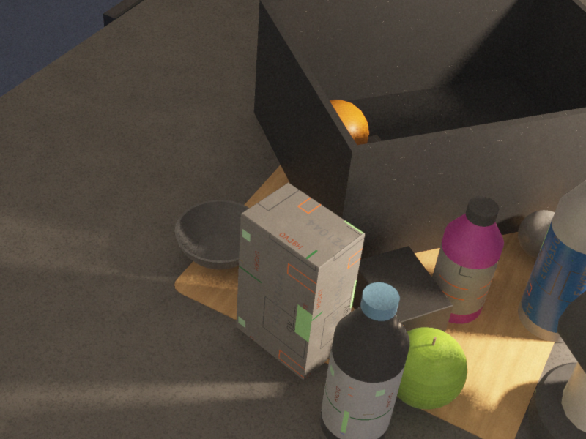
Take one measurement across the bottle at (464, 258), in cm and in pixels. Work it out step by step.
True size ≈ 5.8 cm
Edges: (439, 250), (495, 268)
Size in pixels = √((495 - 439)² + (268 - 250)²) = 59 px
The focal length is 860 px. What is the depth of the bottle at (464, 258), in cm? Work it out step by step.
Distance = focal length · true size / size in pixels = 860 · 5.8 / 59 = 84.5 cm
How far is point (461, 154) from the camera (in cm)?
90.1
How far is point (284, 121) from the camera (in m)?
1.038
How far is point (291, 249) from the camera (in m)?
0.754
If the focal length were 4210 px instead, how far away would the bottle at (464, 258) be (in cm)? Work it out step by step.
Distance = focal length · true size / size in pixels = 4210 · 5.8 / 59 = 413.9 cm
